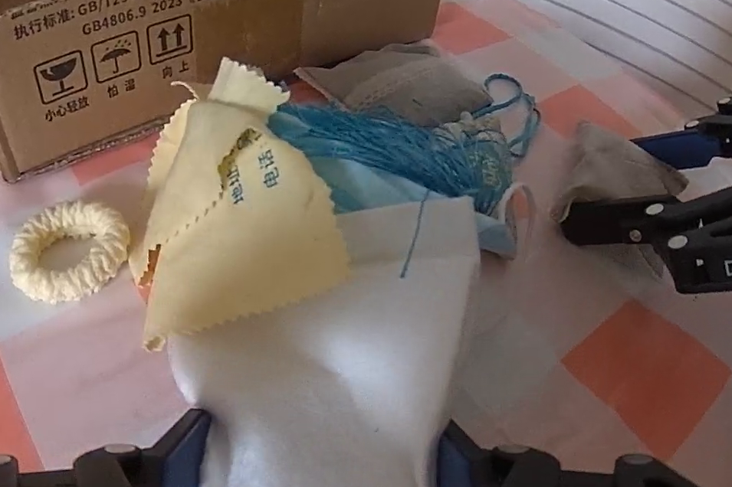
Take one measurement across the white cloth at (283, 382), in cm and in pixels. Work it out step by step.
Physical span ≈ 6.4 cm
Edge pixels: (175, 378), (449, 390)
Span in the image = √((449 - 175)² + (390 - 378)²) = 274 px
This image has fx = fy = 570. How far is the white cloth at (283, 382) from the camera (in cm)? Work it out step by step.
Depth = focal length · physical span / span in the image = 570 · 6.4 / 274 = 13.3 cm
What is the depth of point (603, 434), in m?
0.169
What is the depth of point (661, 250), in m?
0.172
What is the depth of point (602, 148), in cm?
22.4
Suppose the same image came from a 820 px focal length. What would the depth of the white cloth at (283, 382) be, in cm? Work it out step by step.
Depth = focal length · physical span / span in the image = 820 · 6.4 / 274 = 19.2 cm
